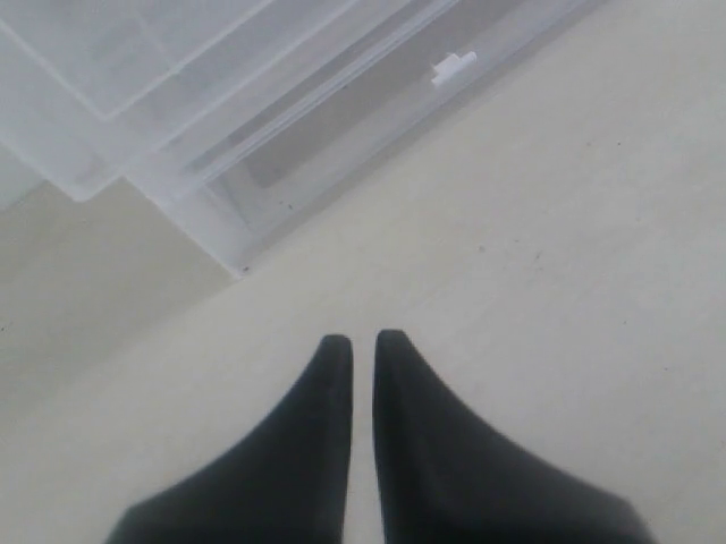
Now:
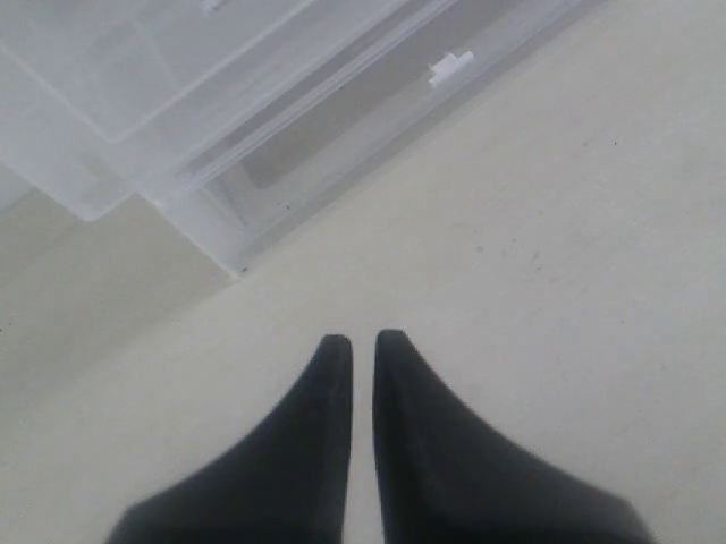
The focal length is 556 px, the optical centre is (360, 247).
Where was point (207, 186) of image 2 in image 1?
[209, 185]
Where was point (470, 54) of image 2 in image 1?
[473, 55]
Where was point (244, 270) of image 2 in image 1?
[246, 269]
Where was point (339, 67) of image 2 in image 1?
[342, 67]
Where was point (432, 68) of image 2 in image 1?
[435, 68]
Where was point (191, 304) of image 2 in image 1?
[192, 303]
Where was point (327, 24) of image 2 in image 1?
[329, 23]
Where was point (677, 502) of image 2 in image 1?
[678, 503]
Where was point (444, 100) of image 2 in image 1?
[446, 100]
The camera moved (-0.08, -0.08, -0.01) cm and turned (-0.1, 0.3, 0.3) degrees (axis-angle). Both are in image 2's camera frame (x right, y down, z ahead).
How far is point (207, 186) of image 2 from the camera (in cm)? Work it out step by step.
Same point in image 1: (209, 185)
Lens distortion: small
Corrected for the turn = (209, 185) rotated by (0.1, -0.3, -0.3) degrees = (206, 185)
Parallax in x = 206 - 207 = -1 px, too small to triangulate
Estimated depth ≈ 32.5 cm
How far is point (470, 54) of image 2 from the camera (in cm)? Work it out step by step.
Same point in image 1: (473, 55)
Lens distortion: small
Corrected for the turn = (473, 55) rotated by (0.1, -0.3, -0.3) degrees = (469, 54)
Parallax in x = 469 - 470 = -1 px, too small to triangulate
Estimated depth ≈ 35.1 cm
